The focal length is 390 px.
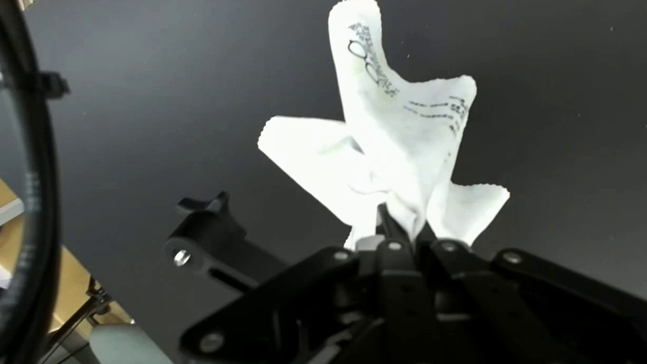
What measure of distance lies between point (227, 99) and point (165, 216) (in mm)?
206

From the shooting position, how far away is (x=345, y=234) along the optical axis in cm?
47.0

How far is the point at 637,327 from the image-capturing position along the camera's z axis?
90mm

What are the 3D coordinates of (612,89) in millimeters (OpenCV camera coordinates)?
(248, -79, 329)

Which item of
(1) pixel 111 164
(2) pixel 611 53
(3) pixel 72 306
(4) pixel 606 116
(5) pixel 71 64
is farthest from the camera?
(3) pixel 72 306

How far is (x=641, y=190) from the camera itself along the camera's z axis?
0.364m

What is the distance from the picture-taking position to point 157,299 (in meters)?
0.620

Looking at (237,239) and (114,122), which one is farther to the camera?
(114,122)

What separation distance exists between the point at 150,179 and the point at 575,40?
480 mm

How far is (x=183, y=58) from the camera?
1.332ft

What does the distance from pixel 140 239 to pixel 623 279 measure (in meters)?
0.605

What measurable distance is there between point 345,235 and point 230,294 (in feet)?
0.711

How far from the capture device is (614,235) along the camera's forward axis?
392mm

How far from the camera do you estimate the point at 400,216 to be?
15.5 cm

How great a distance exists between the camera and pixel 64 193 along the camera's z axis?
55.1 centimetres

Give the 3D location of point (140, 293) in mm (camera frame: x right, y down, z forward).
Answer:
(-292, 178, 623)

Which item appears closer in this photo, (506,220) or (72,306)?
(506,220)
